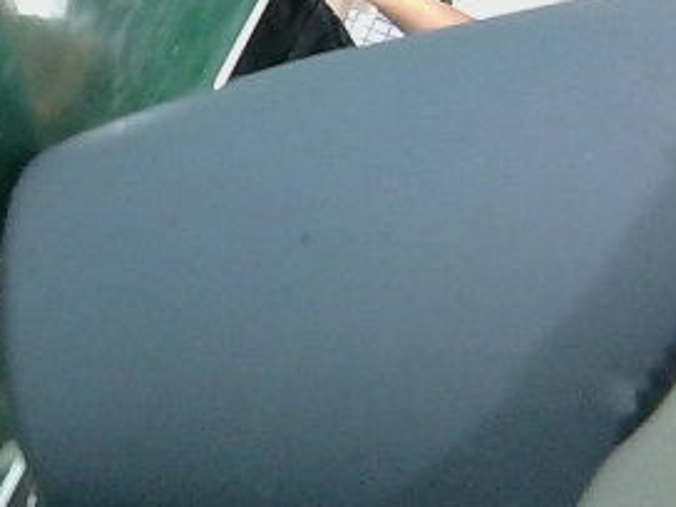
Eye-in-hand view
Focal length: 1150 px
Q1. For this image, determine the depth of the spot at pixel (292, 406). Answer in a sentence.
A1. The z-distance from the camera to the spot at pixel (292, 406) is 11.4 cm.

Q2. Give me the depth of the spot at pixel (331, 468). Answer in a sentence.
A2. As far as I can tell, the spot at pixel (331, 468) is 11.4 cm from the camera.

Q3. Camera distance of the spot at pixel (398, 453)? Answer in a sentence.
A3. The distance between the lens and the spot at pixel (398, 453) is 11.2 cm.

